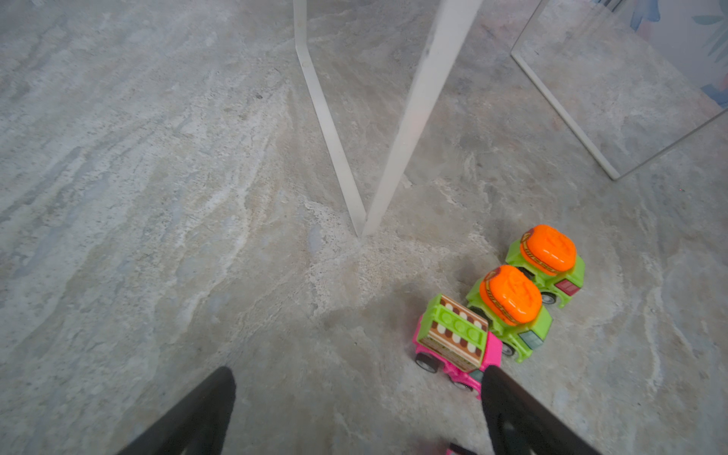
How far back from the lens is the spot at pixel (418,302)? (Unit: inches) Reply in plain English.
6.6 in, roughly.

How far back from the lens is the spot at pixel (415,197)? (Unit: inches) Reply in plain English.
8.1 in, roughly.

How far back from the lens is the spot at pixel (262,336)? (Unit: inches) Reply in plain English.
5.6 in, roughly.

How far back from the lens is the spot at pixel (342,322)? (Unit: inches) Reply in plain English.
6.0 in, roughly.

